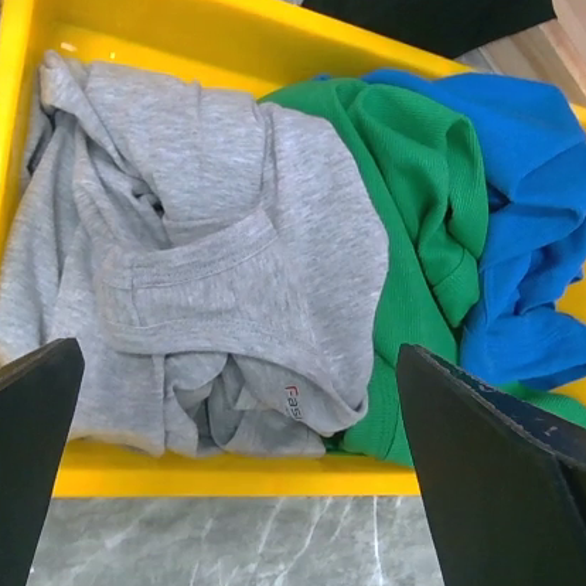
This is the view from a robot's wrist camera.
> After flipping this image so left swaps with right, is the blue garment at <542, 167> on the left or right?
Options: left | right
left
> For someone behind the camera facing the same way, is the blue garment at <542, 167> on their right-hand side?
Options: yes | no
yes
> Suppose the image were accidentally flipped left-to-right. On which side of centre would the green garment at <414, 149> then be, right or left?
Options: right | left
left
